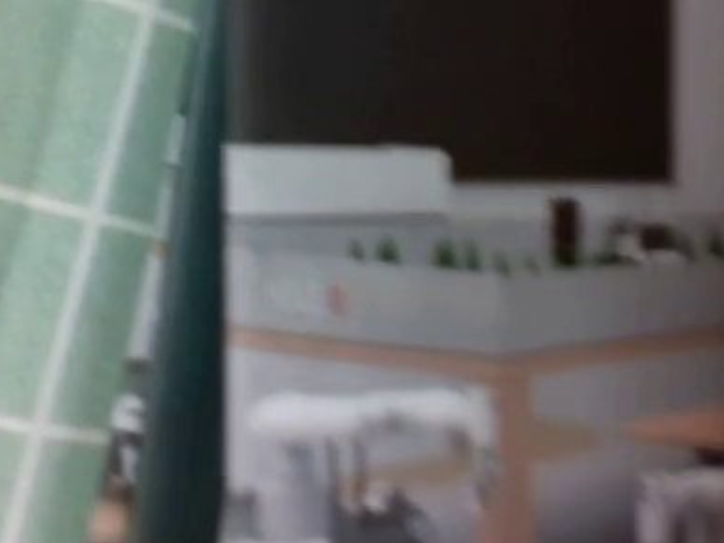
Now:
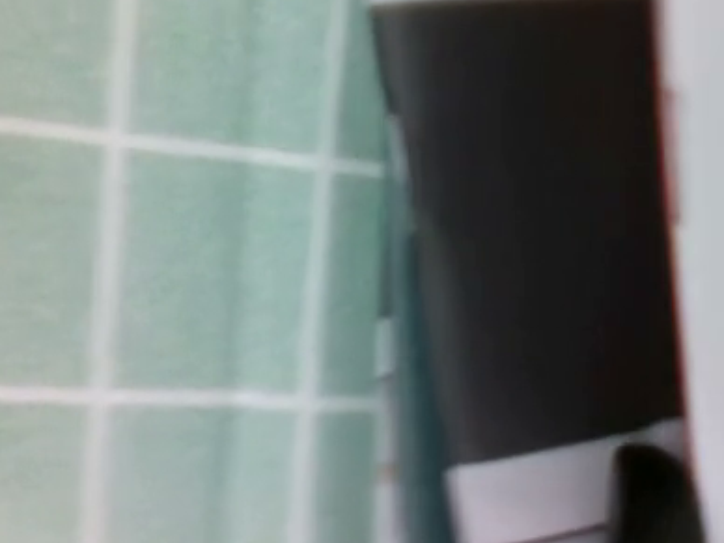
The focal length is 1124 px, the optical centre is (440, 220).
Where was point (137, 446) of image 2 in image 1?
out of view
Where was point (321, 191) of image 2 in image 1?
[143, 36]
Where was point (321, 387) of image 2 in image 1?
[114, 204]
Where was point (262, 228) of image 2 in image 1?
[85, 55]
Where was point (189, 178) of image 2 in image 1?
out of view
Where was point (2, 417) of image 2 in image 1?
out of view
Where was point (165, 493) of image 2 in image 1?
out of view
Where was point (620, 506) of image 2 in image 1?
on the gripper
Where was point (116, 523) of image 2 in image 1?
out of view
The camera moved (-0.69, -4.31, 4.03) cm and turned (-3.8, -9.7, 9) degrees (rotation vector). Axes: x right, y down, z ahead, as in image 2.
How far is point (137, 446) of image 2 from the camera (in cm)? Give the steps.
In image 1: out of view, so can't triangulate
Depth ≈ 19.9 cm
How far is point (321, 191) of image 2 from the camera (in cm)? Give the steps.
In image 1: (143, 36)
Lens distortion: small
With the camera's turn undone = (143, 36) rotated by (3.8, 9.7, -9) degrees = (307, -1)
Shift in y = -1 - 191 = -192 px
Pixels from centre = -1 - 220 = -221 px
Depth = (focal length · move down - pixels from centre · move ahead) / shift = (1124 · (-4.31) - (-221) · 4.03) / (-192) = (-4844.44 - (-890.63)) / (-192) = -3953.81 / (-192) = 20.6 cm
